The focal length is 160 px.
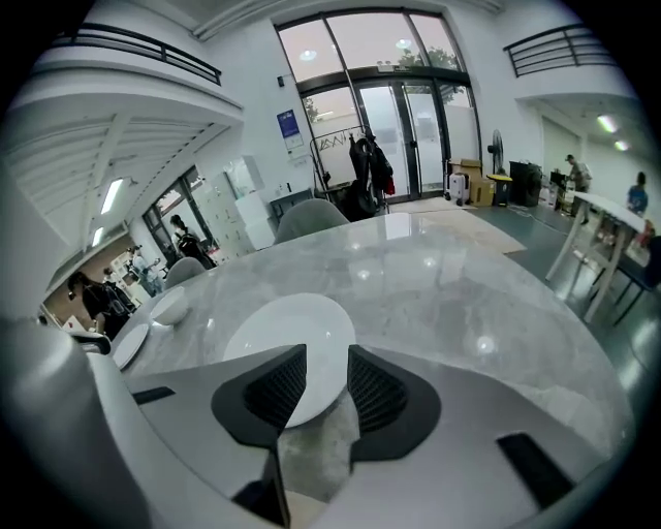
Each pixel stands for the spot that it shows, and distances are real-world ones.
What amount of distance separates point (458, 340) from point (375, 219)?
36.2 cm

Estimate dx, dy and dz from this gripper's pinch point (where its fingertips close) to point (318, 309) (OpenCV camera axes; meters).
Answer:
(-0.002, -0.003, 0.079)

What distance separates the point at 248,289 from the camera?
28.3cm

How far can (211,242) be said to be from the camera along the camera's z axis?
3443 millimetres

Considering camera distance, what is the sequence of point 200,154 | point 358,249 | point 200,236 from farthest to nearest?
point 200,236
point 200,154
point 358,249

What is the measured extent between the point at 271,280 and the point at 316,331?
0.166 m

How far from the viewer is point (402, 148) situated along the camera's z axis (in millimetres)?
2359

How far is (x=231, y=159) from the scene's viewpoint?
2350 millimetres

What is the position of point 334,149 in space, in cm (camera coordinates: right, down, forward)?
(14.3, -209.8, 234.0)

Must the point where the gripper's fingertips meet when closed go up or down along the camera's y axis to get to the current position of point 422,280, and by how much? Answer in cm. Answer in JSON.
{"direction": "up", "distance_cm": 3.8}

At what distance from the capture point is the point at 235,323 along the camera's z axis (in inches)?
8.35

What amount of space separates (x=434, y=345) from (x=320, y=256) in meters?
0.244

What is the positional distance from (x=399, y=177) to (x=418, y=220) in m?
3.155

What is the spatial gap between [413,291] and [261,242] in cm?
294.1

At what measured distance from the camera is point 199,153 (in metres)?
2.223

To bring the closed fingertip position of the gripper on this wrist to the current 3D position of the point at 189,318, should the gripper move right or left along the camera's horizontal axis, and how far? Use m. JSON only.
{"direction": "left", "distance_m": 0.280}

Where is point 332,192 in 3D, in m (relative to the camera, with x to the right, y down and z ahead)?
(0.062, -0.775, 1.492)

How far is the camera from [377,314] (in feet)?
0.531

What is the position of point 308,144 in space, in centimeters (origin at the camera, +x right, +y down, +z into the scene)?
(-30.2, -213.0, 223.7)

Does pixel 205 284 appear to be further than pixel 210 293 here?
Yes

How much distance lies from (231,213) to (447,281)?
3209mm

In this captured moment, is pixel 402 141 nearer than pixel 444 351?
No

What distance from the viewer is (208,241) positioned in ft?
11.298

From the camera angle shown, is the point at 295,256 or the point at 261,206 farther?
the point at 261,206

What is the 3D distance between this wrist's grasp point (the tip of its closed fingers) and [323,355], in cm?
3.9

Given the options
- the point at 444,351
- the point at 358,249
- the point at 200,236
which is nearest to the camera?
the point at 444,351

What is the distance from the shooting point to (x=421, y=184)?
266.9 cm
